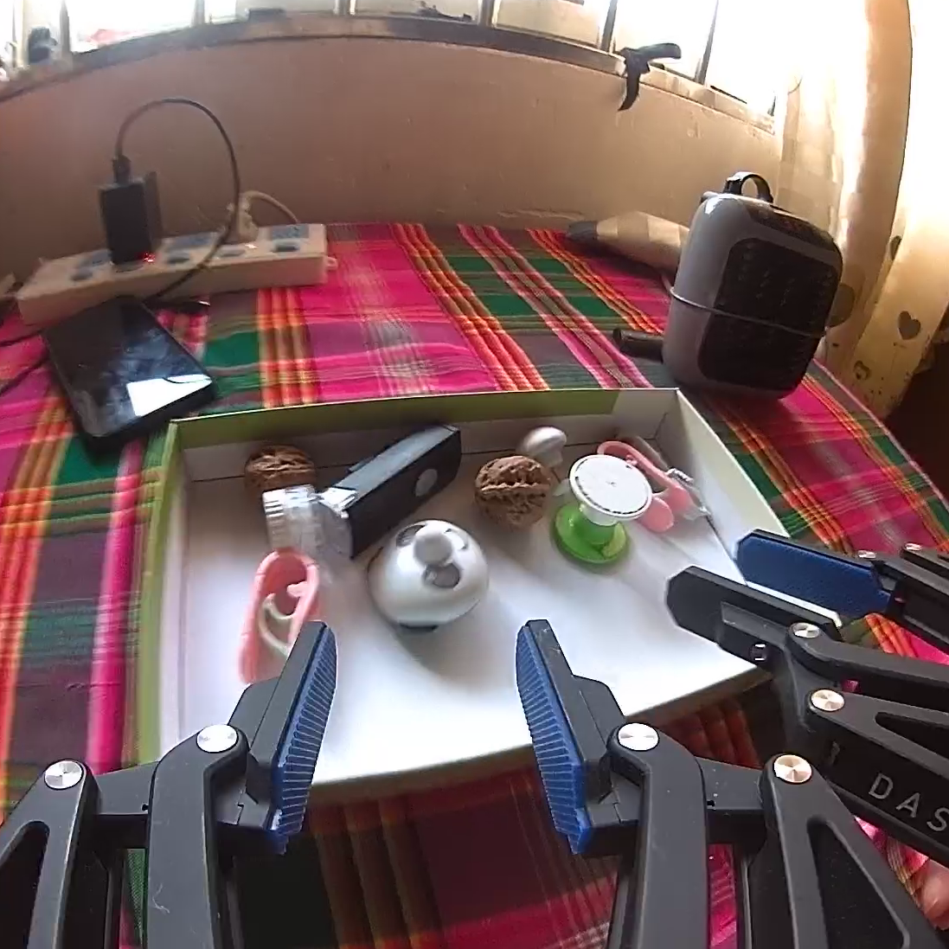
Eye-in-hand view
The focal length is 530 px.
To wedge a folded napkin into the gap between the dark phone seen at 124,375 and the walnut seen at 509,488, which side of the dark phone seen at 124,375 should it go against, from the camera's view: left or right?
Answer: right
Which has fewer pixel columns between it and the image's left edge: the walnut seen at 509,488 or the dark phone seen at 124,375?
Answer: the dark phone
